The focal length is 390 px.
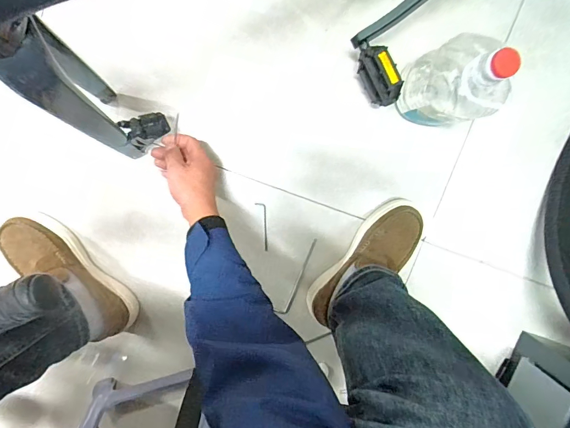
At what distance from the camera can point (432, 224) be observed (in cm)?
101.1

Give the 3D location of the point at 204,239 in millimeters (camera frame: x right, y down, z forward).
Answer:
(-105, 34, 505)

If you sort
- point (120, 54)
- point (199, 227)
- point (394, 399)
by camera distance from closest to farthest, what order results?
point (394, 399)
point (199, 227)
point (120, 54)

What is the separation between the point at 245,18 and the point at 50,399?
79.2cm

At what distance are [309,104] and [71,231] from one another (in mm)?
486

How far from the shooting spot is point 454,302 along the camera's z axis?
0.956 m

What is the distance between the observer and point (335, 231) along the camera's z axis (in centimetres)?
73.8

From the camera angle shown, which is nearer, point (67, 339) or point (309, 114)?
point (67, 339)

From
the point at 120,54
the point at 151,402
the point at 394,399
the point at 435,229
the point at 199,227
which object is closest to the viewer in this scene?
the point at 394,399

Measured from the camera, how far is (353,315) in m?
0.541

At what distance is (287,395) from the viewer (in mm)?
333

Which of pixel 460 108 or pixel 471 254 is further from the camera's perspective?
pixel 471 254

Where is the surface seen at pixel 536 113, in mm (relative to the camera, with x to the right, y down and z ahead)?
(501, -201, 766)

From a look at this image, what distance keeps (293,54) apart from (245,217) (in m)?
0.303

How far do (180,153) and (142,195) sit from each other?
0.142 m

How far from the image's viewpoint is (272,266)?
2.418ft

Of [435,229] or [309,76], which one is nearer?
[309,76]

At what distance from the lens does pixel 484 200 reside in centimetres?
86.0

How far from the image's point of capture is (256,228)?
72.1cm

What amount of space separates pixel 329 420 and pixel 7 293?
0.819ft

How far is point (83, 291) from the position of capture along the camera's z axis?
63.9 cm

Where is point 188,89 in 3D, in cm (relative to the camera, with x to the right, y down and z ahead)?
(-17.5, -22.4, 69.5)

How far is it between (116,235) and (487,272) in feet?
2.568
